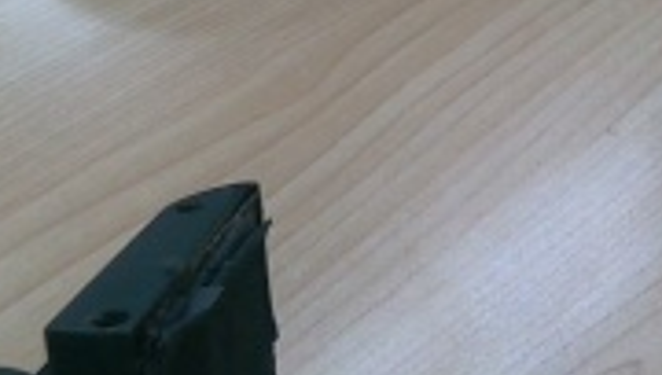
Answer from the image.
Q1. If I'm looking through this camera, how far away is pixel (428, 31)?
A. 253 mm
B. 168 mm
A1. A. 253 mm

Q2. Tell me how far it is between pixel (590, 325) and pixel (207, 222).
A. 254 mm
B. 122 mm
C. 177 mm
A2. B. 122 mm

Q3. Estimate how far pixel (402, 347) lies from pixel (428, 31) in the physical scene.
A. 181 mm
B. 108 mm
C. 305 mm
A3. B. 108 mm

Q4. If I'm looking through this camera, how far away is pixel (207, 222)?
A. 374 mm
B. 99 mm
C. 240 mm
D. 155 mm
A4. B. 99 mm

